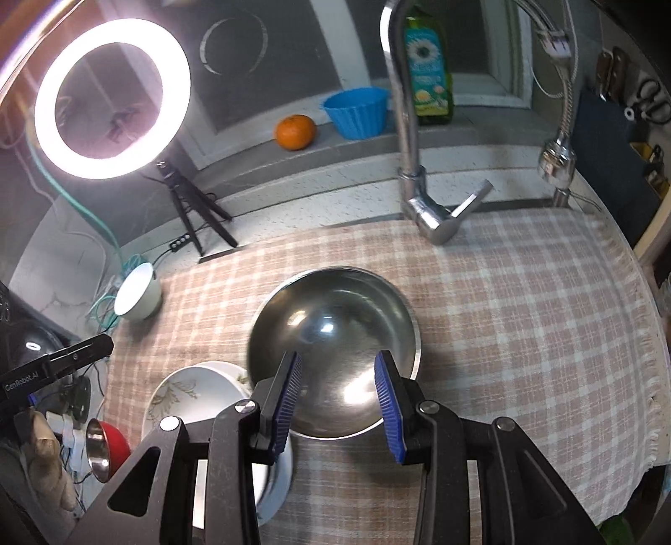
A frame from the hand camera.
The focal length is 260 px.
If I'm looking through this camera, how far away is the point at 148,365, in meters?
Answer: 0.325 meters
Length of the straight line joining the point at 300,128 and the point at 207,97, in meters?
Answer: 0.253 meters
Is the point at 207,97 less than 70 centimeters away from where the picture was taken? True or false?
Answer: true
